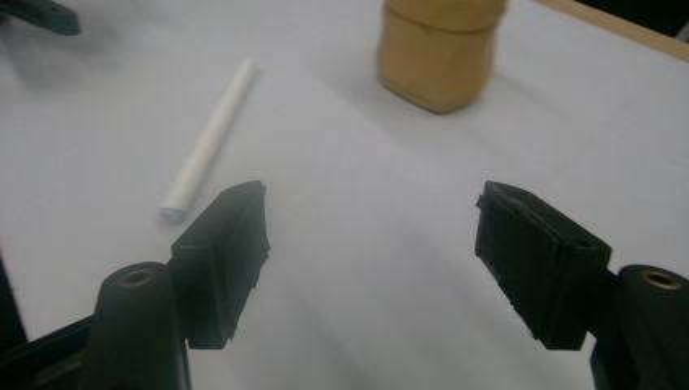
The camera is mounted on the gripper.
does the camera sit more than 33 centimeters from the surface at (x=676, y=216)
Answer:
no
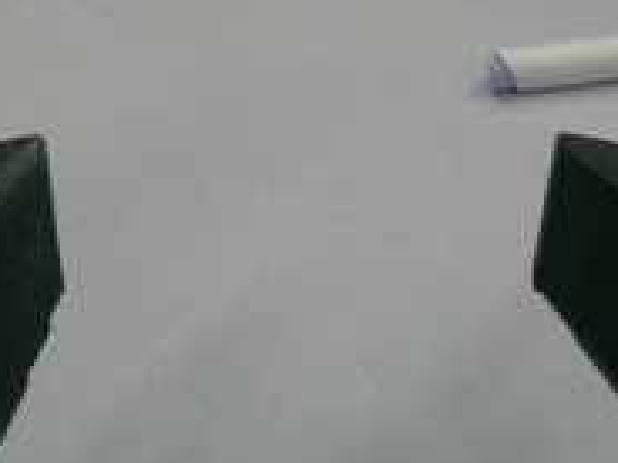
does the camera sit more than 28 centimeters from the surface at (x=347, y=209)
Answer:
no
